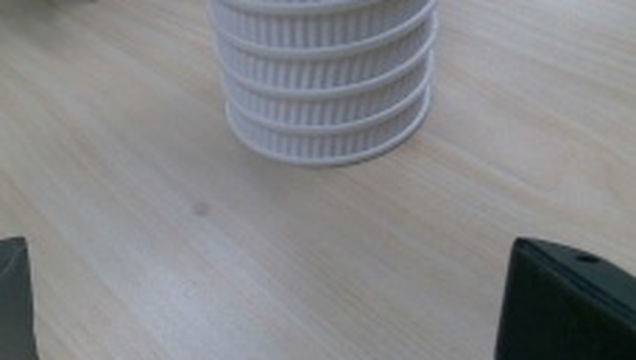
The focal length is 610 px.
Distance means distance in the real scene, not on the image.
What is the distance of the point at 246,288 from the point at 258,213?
3.2 centimetres

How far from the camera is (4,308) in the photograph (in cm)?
7.9

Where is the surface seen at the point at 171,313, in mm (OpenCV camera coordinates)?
(-44, 40, 177)

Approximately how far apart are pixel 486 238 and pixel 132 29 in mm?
203

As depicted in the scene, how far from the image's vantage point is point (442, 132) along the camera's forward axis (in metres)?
0.232

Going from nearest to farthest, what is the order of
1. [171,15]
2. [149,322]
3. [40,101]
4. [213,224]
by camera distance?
[149,322], [213,224], [40,101], [171,15]

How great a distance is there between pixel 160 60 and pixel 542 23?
165mm

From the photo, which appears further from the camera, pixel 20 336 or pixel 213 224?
pixel 213 224

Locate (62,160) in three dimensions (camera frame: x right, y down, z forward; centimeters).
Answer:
(-10.2, -0.8, 23.2)

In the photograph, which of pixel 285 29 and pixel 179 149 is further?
pixel 179 149

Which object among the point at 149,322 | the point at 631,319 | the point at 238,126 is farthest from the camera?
the point at 238,126

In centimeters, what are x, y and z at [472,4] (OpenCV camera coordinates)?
(6.7, -7.8, 29.4)

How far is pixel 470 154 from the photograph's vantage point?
0.728 feet

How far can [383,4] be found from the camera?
7.35 inches

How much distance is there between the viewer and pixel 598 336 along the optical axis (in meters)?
0.081

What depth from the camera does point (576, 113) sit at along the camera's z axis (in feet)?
0.772

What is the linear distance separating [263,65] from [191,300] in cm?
7.8

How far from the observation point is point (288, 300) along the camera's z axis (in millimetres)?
180

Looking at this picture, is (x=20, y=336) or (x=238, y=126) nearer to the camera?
(x=20, y=336)

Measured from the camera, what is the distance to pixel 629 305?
0.080 meters

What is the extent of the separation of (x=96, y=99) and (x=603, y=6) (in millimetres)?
220

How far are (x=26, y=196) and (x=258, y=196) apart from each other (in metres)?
0.090

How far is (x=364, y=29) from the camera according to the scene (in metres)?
0.189
